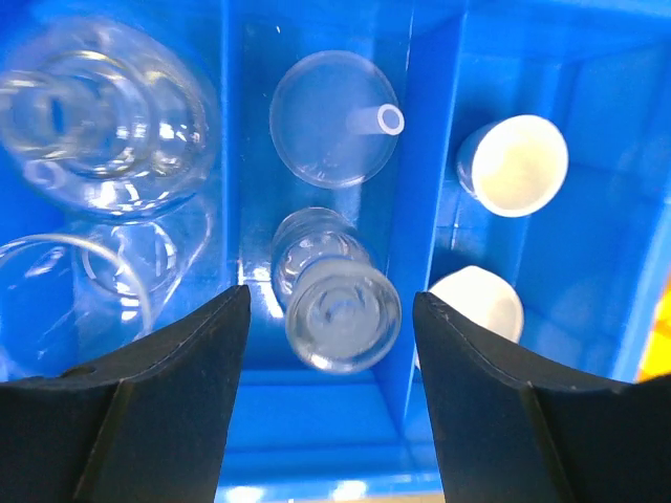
For reaching the blue bin @ [430, 210], does the funnel go up or down in the picture?
a. down
b. up
a. down
Please say whether the funnel is too wide for gripper fingers that open to 6 in.
a. No
b. Yes
a. No
